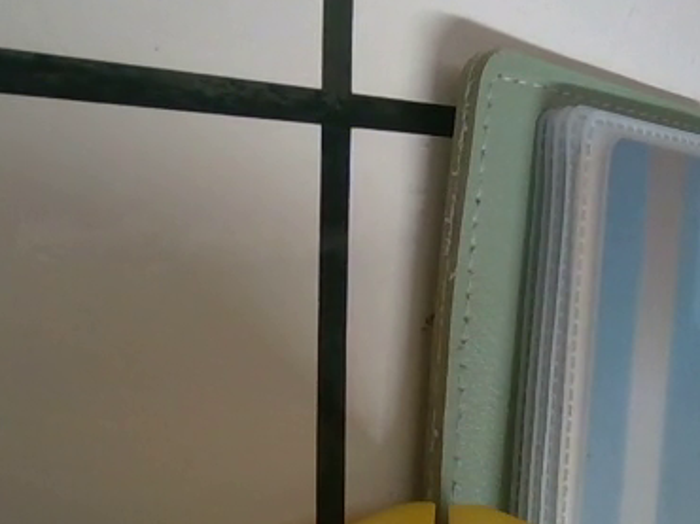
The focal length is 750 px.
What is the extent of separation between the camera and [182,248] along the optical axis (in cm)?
7.9

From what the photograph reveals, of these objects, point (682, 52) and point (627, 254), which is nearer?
point (627, 254)

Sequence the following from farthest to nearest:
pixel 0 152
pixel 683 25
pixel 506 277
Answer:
pixel 683 25 → pixel 506 277 → pixel 0 152

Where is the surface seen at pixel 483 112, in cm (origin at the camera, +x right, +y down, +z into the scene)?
(1.7, -1.9, 9.2)

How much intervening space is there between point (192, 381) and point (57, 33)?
36mm

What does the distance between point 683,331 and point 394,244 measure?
0.048 metres

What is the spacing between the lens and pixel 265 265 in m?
0.084

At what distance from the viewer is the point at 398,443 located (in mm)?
95

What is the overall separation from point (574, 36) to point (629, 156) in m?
0.021

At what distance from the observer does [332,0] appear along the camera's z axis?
86 millimetres

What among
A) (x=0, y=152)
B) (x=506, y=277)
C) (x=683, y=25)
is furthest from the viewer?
(x=683, y=25)

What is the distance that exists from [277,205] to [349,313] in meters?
0.016

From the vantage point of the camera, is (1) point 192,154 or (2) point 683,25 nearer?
(1) point 192,154

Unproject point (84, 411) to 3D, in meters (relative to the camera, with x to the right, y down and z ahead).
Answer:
(-0.026, 0.014, 0.075)

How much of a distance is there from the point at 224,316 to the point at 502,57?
0.155 ft

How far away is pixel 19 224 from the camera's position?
7.1cm

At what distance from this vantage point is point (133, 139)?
7.6 cm

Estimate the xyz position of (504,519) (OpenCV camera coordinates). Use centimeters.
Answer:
(1.7, 2.9, 8.3)

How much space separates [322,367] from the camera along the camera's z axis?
89mm

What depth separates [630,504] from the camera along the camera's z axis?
4.07 inches

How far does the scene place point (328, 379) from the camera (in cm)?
8.9

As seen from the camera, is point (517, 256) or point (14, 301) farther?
point (517, 256)
